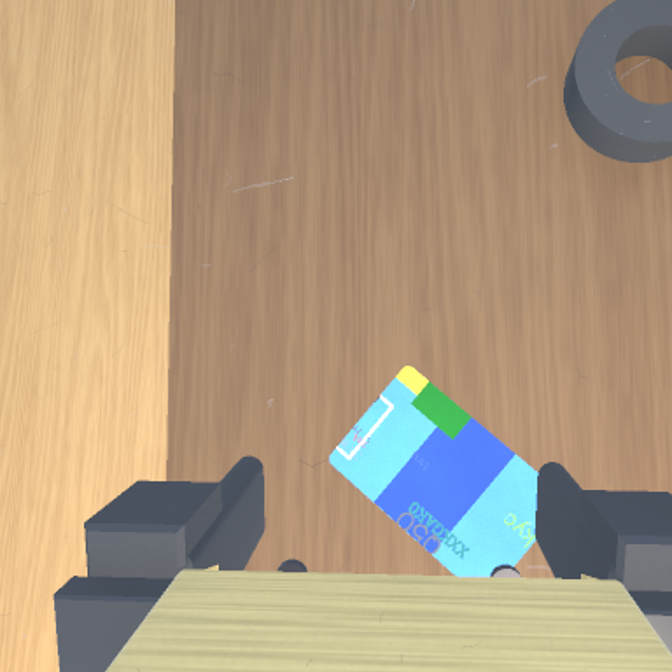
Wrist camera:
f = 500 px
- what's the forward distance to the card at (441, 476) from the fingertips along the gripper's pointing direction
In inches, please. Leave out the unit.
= 3
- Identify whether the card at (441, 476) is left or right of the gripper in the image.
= right
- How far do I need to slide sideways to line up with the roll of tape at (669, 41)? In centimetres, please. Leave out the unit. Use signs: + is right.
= 11
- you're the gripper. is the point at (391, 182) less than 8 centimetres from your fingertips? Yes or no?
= No.
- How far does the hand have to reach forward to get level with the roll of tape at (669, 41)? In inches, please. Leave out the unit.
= 4
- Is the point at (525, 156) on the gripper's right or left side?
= right
